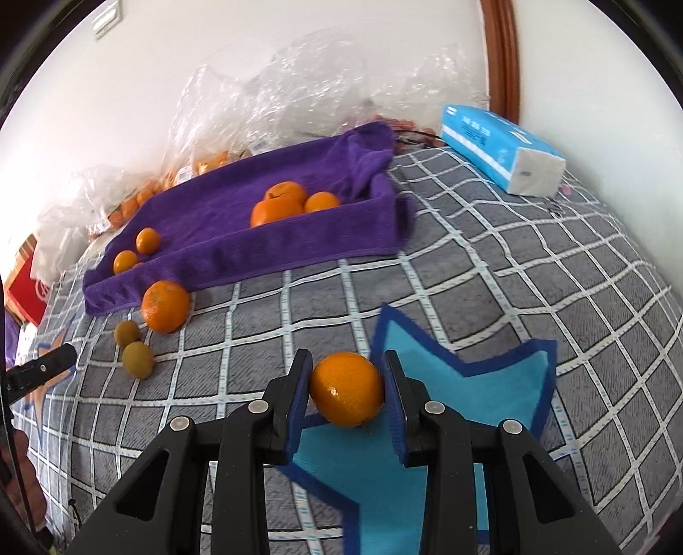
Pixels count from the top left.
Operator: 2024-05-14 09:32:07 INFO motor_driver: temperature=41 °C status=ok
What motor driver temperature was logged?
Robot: 41 °C
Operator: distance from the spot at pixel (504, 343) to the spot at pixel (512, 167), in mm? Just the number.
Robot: 175
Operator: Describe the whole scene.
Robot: A black two-fingered gripper is positioned around an orange above a grey cloth with a pale grid pattern and a blue star-like shape. Behind it, a purple cloth-covered area holds more orange fruits, with a few others and two small greenish-brown fruits lying nearby. Clear plastic bags, some with orange fruit inside, and a blue and white pack sit at the back against a white wall.
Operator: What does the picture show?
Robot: A gripper's two black fingers are at either side of an orange on a patterned cloth, with more fruit and a purple fabric behind.
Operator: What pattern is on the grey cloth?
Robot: A grid of pale crossing lines
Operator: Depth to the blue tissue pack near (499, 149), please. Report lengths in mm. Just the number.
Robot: 199
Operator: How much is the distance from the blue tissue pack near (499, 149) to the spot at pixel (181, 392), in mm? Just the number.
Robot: 328
